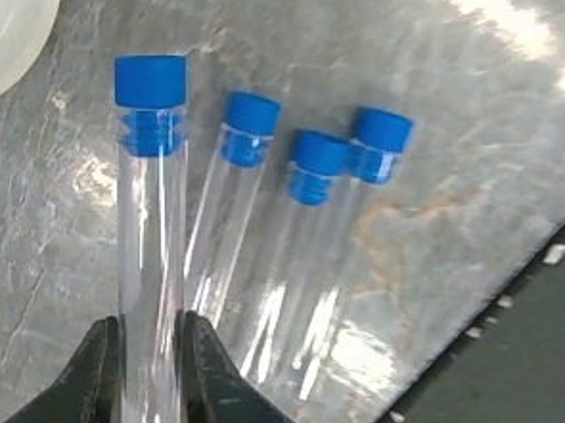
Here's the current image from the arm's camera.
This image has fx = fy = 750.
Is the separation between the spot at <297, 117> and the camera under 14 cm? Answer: Nope
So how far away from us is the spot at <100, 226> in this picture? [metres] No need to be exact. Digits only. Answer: 0.20
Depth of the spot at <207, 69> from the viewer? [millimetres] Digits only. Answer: 192
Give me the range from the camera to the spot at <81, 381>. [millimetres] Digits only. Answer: 104
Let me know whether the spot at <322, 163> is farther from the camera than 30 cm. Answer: Nope
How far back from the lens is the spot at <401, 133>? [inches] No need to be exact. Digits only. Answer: 7
